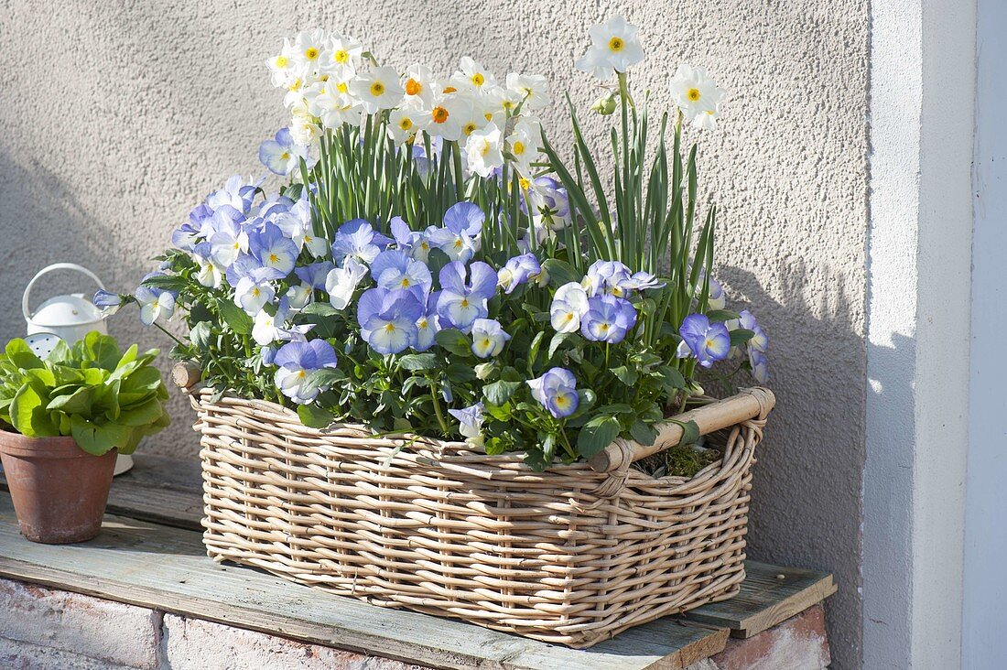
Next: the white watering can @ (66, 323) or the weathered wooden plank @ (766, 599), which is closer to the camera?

The weathered wooden plank

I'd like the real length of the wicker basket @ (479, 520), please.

36.2 cm

